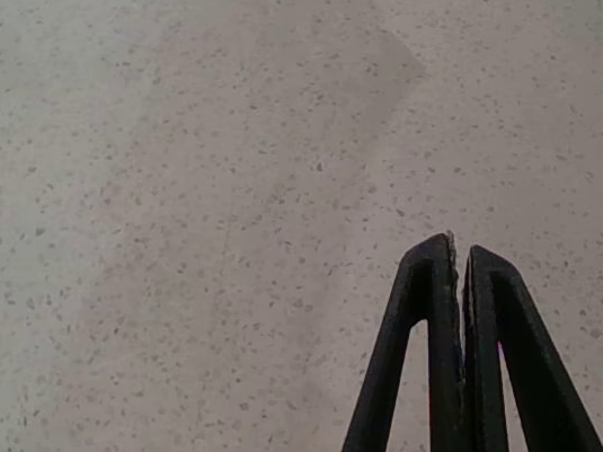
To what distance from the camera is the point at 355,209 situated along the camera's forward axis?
0.334 m

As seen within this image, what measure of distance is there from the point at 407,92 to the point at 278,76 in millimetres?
66

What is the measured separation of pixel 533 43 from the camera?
0.370 m

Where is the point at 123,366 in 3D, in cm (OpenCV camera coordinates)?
(-7.4, 5.9, 31.1)

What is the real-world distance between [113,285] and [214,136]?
0.087 meters

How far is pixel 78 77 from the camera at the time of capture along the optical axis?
0.396 metres

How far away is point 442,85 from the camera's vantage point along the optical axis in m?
0.364

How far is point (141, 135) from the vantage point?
0.371 metres

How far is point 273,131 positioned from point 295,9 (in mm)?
81

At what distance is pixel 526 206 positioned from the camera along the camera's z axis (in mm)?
322

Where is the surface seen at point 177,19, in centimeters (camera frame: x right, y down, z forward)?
(-6.4, -10.8, 40.9)

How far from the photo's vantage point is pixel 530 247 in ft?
1.022

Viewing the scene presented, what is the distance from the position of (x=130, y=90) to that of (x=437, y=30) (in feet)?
0.522

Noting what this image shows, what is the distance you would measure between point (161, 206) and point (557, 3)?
8.95 inches

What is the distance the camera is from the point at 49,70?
401 mm

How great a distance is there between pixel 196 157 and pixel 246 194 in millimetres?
33

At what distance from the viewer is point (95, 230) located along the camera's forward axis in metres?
0.346

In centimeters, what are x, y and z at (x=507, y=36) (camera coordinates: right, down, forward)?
(10.6, -9.6, 37.5)
